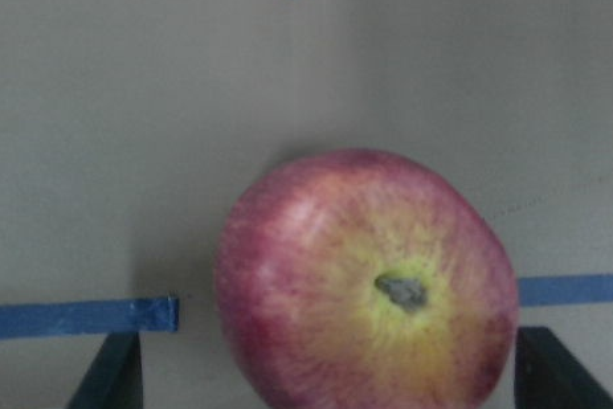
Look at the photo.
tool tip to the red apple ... 0.033m
